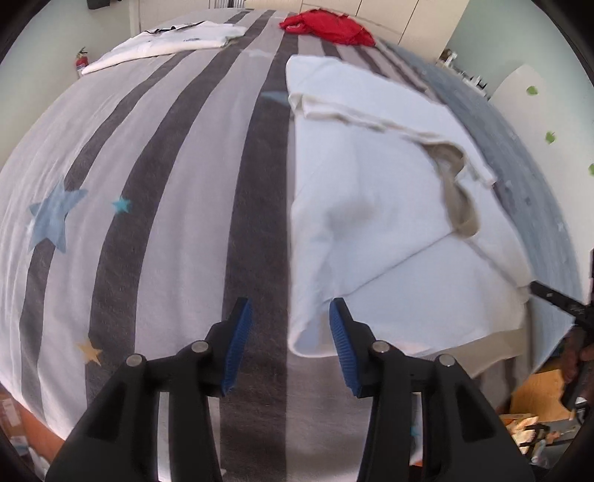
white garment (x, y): (371, 207)
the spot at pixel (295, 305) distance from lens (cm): 13.7
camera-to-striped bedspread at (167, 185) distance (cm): 16.1
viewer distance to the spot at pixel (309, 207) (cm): 16.2
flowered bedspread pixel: not in the image
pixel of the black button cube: no black button cube in this image
